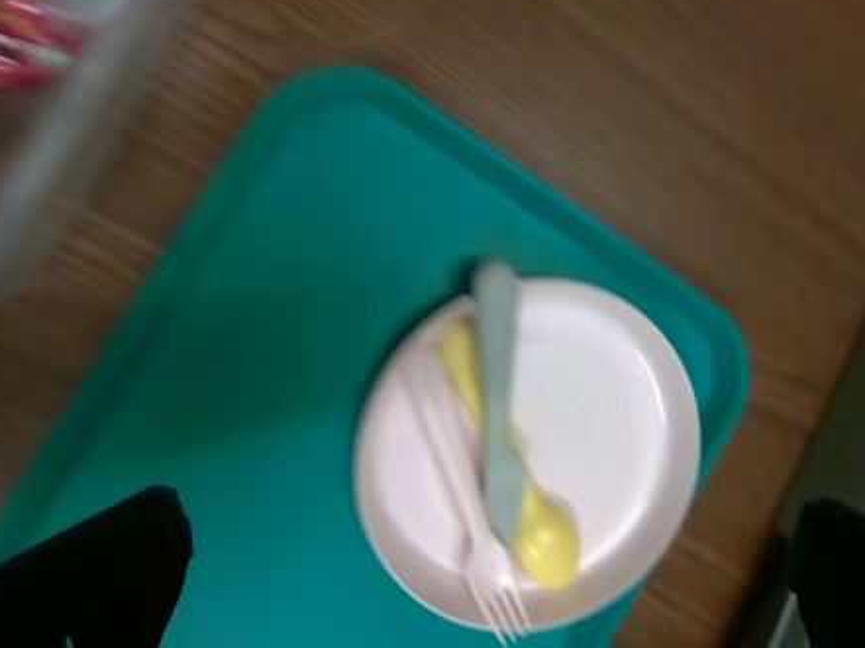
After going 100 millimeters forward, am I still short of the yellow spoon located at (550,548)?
yes
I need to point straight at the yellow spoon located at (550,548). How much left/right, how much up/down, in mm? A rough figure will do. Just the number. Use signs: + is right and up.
[+32, -202]
